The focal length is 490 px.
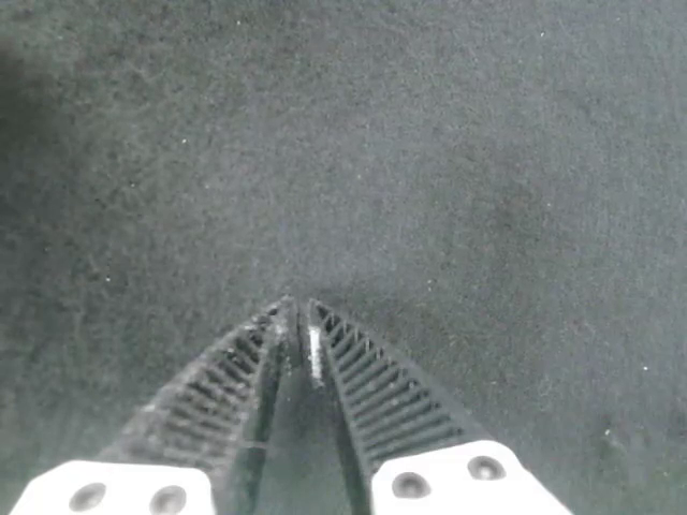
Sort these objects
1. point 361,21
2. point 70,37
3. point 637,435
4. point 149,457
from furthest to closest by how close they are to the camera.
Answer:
point 637,435, point 361,21, point 70,37, point 149,457

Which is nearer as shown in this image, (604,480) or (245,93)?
(245,93)

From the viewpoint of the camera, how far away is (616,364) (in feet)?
0.657

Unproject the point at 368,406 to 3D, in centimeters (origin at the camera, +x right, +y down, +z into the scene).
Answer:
(0.6, 3.0, 9.3)

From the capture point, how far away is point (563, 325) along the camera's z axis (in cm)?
19.2

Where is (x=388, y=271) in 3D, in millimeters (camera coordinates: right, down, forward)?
(17, 7, 167)

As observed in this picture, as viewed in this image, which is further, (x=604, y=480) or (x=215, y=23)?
(x=604, y=480)

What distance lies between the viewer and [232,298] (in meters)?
0.146

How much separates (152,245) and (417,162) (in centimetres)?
9.4

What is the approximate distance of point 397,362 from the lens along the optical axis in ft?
0.340

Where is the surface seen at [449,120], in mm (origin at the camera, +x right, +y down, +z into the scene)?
(42, -49, 184)

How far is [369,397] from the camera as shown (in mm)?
95

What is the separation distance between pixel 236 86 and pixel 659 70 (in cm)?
20.5

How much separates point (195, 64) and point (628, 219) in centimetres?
18.6

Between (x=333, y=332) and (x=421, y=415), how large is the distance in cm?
3.4

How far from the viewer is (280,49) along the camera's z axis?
0.531 feet

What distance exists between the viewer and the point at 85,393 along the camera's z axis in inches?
5.09

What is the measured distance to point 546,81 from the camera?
0.672 feet

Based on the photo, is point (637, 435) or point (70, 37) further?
point (637, 435)

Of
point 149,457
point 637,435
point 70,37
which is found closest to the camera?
point 149,457

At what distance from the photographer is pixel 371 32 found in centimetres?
17.6

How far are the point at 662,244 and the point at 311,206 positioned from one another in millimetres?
166

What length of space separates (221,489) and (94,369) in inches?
2.85
